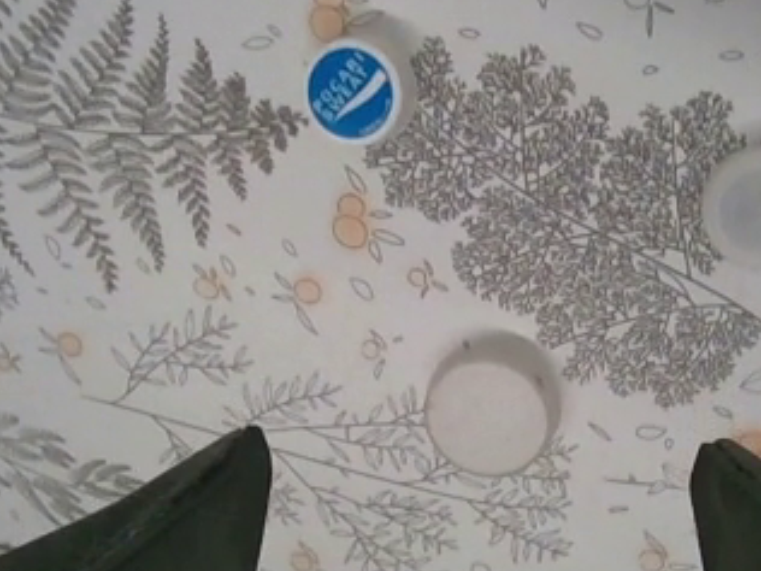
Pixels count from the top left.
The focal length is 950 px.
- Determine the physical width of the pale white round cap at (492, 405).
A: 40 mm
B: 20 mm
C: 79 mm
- A
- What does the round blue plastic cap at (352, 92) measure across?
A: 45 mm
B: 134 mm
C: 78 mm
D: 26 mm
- D
